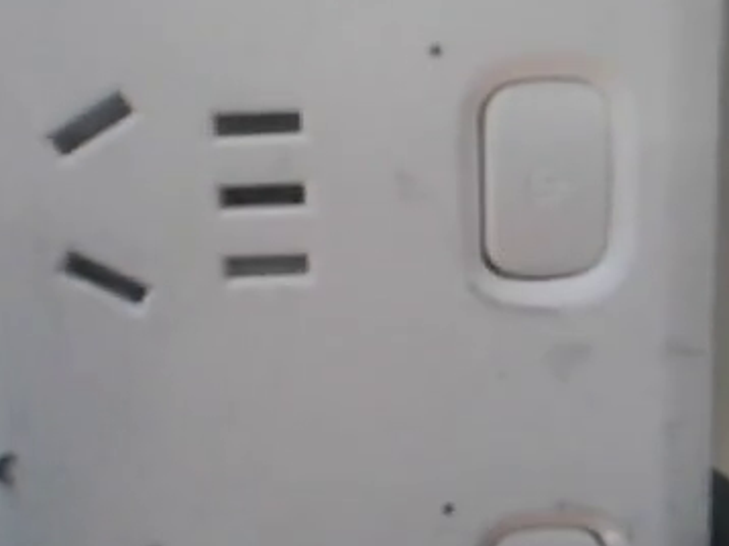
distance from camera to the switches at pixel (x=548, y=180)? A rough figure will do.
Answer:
From the lens, the switches at pixel (x=548, y=180) is about 0.08 m away.
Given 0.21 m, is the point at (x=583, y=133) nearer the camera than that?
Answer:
yes
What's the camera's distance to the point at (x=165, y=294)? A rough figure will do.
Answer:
The camera is separated from the point at (x=165, y=294) by 0.08 m.
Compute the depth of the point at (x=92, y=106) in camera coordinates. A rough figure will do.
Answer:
From where the picture was taken, the point at (x=92, y=106) is about 0.08 m away.
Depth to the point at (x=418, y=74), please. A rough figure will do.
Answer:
The distance between the lens and the point at (x=418, y=74) is 0.08 m.
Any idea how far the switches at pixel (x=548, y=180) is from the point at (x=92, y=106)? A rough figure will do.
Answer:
The real-world distance between the switches at pixel (x=548, y=180) and the point at (x=92, y=106) is approximately 0.04 m.
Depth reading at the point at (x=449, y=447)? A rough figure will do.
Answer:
The camera sees the point at (x=449, y=447) at a depth of 0.09 m.
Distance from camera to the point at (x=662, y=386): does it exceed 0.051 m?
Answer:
yes
